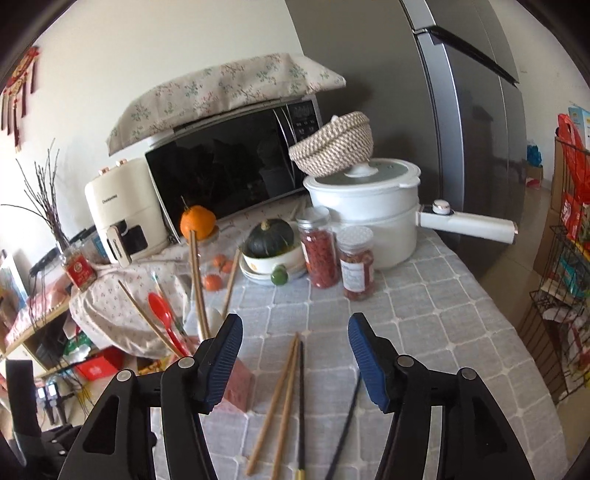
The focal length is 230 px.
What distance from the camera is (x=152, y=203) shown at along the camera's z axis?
53.6cm

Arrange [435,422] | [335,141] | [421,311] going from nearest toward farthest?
[435,422]
[421,311]
[335,141]

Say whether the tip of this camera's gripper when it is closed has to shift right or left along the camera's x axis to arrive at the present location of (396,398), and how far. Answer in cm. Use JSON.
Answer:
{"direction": "right", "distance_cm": 3.3}

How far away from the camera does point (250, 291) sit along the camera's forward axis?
47.2 centimetres

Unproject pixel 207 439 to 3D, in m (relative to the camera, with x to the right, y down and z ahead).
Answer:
(-0.122, 0.245, 0.220)

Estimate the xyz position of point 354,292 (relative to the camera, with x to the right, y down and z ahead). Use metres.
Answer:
(0.098, 0.055, 0.371)

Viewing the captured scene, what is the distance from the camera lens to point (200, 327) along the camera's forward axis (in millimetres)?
218

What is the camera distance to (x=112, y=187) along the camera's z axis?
16.99 inches

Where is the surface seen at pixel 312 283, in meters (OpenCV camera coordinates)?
(0.031, 0.047, 0.442)

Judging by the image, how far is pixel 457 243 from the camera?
47.4 cm

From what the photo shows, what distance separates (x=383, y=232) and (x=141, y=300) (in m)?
0.629

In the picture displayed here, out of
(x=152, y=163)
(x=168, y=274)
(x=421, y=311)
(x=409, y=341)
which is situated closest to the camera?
(x=409, y=341)

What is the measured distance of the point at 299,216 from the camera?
37.6 centimetres

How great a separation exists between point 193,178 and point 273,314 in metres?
0.362

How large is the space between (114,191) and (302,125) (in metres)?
0.529

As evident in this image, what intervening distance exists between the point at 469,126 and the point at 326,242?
0.433 metres

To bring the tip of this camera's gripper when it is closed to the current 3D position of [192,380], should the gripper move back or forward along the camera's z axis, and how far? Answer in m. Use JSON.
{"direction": "back", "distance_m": 0.060}

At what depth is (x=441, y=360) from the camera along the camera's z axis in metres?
0.243

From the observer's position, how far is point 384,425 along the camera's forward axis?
0.199 meters

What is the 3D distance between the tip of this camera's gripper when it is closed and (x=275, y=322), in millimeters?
268

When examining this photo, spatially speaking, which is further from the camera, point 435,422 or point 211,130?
point 211,130

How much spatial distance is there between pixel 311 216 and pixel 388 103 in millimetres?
420

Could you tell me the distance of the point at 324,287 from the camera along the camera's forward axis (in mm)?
429

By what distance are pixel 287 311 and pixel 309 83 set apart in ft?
1.743

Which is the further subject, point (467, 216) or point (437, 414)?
point (467, 216)

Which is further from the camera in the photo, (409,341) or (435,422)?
(409,341)

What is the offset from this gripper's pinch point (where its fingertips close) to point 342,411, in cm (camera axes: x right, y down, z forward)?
(5.5, 15.0, 10.2)
